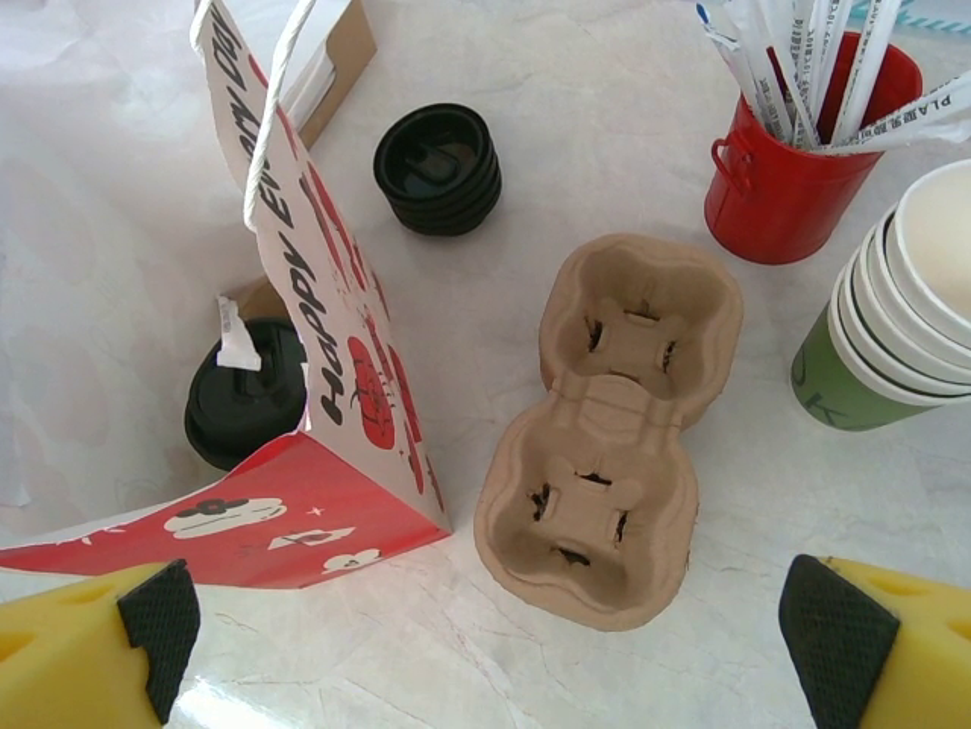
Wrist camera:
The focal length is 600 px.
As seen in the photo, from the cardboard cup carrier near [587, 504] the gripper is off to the left.
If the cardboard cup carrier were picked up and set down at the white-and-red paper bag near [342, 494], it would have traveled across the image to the left.
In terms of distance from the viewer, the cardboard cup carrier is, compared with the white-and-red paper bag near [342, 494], farther.
